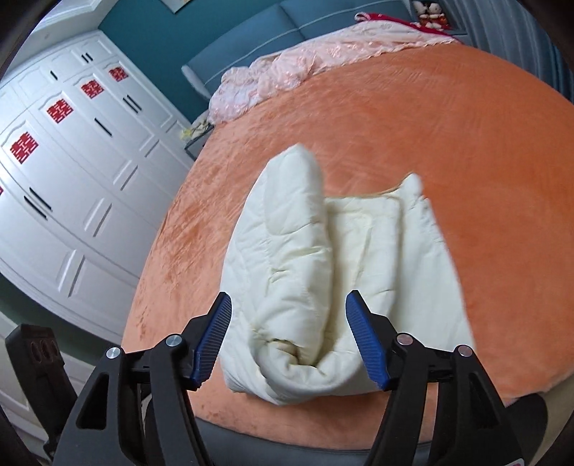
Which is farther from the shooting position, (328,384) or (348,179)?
(348,179)

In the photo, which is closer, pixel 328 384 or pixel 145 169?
pixel 328 384

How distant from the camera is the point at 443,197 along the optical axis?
281 mm

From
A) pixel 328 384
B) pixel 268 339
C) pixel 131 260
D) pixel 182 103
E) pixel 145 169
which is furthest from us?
pixel 182 103

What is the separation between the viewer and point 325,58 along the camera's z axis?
0.95 m

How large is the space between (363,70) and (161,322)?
4.013 ft

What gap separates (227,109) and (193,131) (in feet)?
2.27

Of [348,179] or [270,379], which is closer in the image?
[270,379]

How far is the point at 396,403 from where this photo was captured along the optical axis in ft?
0.14

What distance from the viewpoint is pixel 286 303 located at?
156 millimetres

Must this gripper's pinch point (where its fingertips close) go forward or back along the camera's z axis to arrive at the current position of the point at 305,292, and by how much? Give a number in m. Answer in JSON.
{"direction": "forward", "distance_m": 0.028}

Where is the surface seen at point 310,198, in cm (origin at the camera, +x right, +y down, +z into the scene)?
(2.0, -3.8, 19.6)

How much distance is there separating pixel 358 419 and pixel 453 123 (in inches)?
22.43

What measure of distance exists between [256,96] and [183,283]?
47.03 inches

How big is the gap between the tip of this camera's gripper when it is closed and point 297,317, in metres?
0.03

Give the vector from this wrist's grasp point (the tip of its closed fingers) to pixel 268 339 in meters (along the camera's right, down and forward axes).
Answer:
(-0.015, 0.034, 0.018)

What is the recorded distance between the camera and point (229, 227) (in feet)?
1.78

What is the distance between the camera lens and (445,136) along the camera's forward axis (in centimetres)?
33.6

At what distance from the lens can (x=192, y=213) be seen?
718 millimetres

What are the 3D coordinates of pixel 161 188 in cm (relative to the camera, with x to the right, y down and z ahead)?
(-99.8, -41.7, 152.7)

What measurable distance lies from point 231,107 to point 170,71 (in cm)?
104.5

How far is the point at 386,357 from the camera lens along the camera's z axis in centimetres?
6.4

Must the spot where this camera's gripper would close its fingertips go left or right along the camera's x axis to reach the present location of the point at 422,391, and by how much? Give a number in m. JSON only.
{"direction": "right", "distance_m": 0.038}

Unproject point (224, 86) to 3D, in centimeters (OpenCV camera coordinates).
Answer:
(-45.6, -109.9, 126.6)

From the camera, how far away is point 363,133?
47.4 cm

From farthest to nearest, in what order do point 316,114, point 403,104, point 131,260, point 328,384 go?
point 131,260 → point 316,114 → point 403,104 → point 328,384

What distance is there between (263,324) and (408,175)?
34.5 cm
